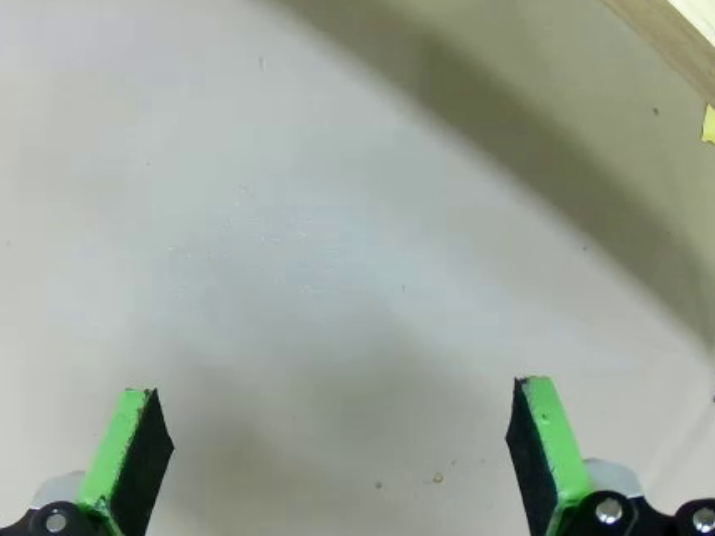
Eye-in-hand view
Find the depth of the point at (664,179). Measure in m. Seen from the camera, the point at (664,179) lies at a depth of 0.275 m.
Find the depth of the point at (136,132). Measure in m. Seen from the camera, the point at (136,132) lies at a depth of 0.232 m.
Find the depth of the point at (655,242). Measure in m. Seen from the camera, the point at (655,242) lies at a depth of 0.273 m.
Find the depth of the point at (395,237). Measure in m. Seen from the camera, the point at (395,237) lies at a depth of 0.250 m.
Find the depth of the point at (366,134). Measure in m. Seen from the camera, the point at (366,134) lies at a depth of 0.248 m.
